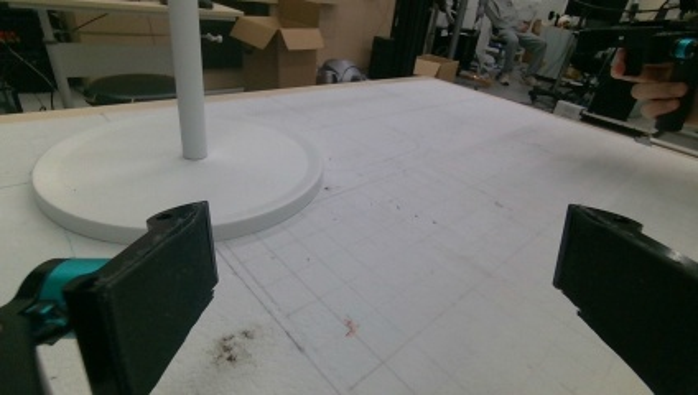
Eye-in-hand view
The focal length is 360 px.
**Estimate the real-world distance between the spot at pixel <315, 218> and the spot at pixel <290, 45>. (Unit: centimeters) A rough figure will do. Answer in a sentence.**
The spot at pixel <315, 218> and the spot at pixel <290, 45> sit about 210cm from each other.

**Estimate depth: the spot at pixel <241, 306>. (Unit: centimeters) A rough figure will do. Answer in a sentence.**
The distance between the lens and the spot at pixel <241, 306> is 18cm.

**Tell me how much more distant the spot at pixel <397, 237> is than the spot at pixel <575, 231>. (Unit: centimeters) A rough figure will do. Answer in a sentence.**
Seen from the camera, the spot at pixel <397, 237> lies further off than the spot at pixel <575, 231> by about 16cm.

